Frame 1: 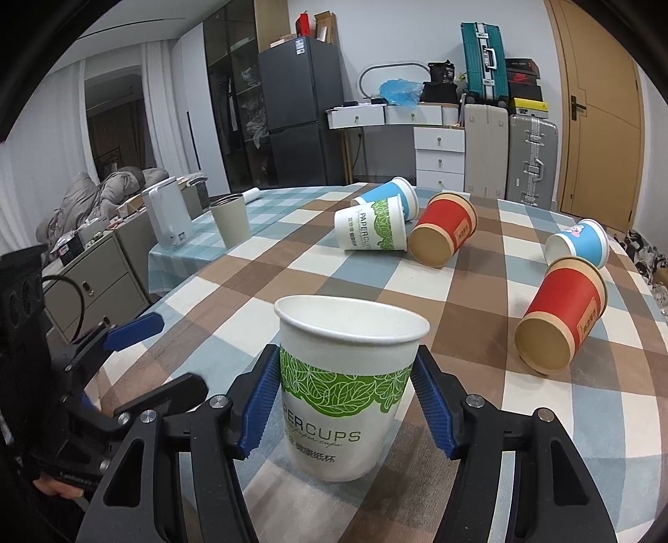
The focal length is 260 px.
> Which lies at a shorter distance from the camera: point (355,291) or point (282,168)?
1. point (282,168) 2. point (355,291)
2
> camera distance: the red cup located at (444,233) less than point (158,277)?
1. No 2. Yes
2
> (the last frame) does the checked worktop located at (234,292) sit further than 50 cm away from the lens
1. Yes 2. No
2
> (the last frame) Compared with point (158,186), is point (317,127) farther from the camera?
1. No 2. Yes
2
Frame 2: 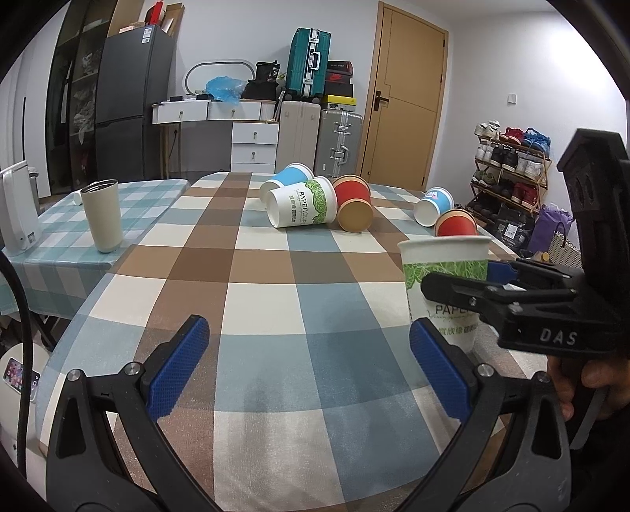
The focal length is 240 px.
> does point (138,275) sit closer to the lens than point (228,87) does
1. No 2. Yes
2
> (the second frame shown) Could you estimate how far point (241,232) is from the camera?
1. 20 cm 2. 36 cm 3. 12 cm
2
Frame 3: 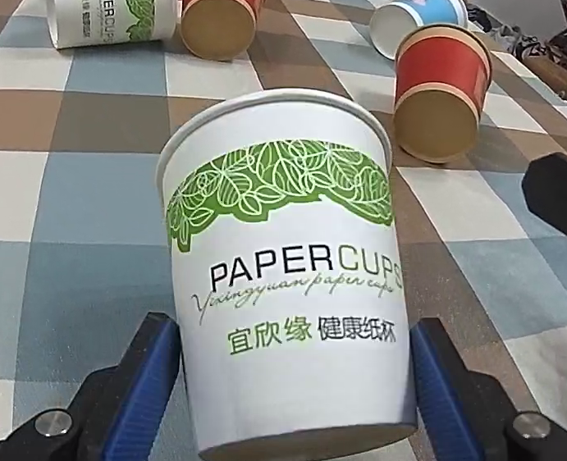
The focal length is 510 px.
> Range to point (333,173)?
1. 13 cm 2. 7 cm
1
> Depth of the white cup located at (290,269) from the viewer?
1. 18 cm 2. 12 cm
2
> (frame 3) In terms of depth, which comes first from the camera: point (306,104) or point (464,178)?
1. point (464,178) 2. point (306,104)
2
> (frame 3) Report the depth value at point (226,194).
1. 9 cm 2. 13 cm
2
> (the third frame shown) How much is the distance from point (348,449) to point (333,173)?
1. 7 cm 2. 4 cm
1
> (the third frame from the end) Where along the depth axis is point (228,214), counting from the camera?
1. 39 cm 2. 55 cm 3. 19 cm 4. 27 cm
2
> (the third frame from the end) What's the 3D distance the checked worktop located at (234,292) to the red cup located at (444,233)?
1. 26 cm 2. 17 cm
1
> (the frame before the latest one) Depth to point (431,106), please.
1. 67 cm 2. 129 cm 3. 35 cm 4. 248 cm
4
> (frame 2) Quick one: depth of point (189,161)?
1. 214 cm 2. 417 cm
1
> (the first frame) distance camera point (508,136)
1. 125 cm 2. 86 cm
1
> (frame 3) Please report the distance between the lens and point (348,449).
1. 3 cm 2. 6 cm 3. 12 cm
3
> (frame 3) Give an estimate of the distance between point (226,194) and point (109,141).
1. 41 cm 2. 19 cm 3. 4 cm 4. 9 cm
2
